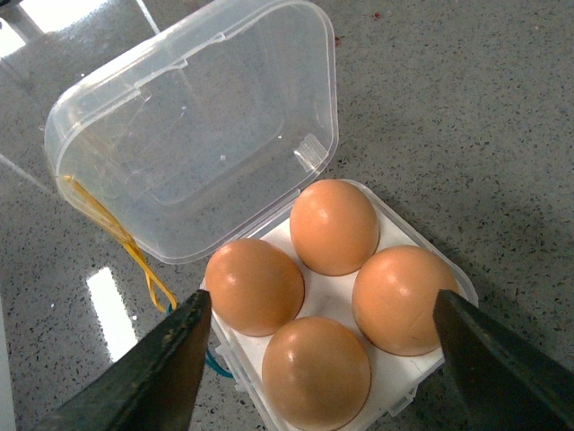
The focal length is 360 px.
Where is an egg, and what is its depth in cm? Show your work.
Position in the image: (399, 282)
Edges: (384, 349), (420, 248)
Apparent span = √((420 − 384)² + (349 − 248)²) = 107 px
Physical span ≈ 4.0 cm
Distance = focal length × physical span / apparent span = 360 × 4.0 / 107 = 13.5 cm
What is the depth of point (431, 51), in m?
0.280
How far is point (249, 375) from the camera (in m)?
0.148
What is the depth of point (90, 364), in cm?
20.6
